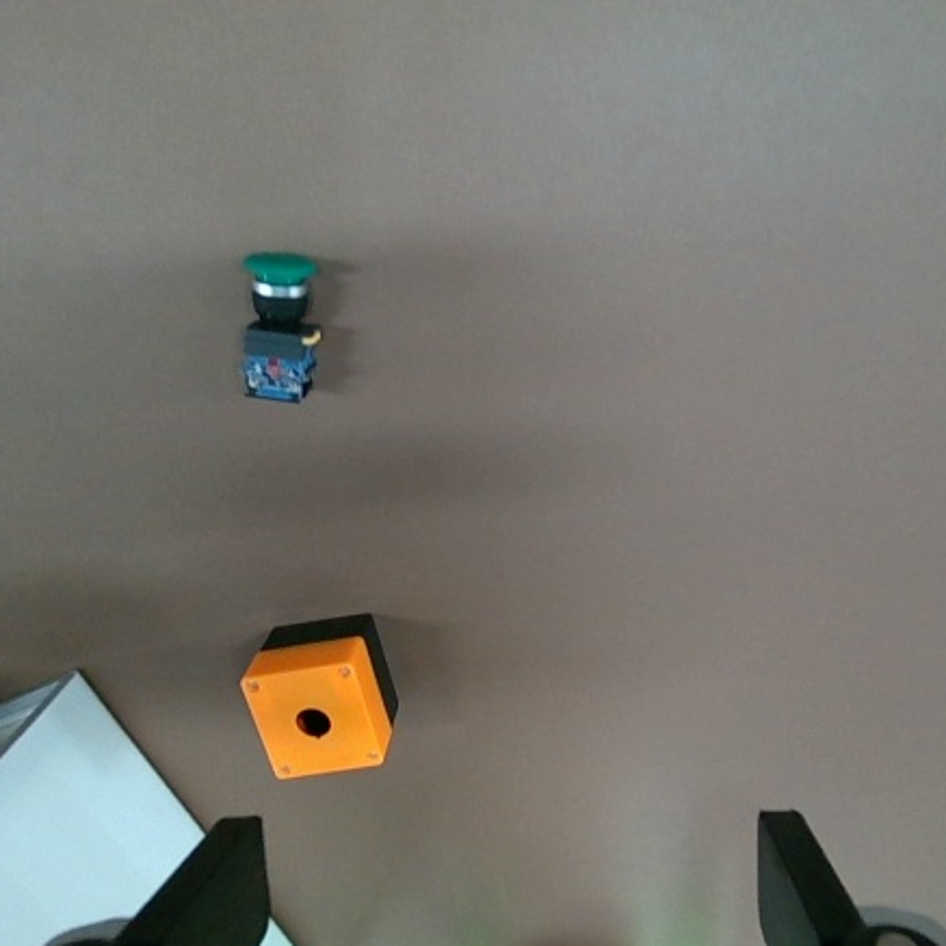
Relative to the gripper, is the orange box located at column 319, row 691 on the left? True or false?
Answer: True
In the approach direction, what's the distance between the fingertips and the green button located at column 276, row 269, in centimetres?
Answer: 30.7 centimetres
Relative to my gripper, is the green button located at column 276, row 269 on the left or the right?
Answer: Left
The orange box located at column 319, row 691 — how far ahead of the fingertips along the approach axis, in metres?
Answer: 0.345 metres
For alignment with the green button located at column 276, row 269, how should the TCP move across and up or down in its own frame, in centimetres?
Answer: 14.3 centimetres left; 16.2 centimetres up
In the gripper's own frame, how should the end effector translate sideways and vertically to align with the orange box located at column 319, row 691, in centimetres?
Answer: 13.9 centimetres left; 8.4 centimetres down
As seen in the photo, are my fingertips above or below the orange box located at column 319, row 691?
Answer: Below
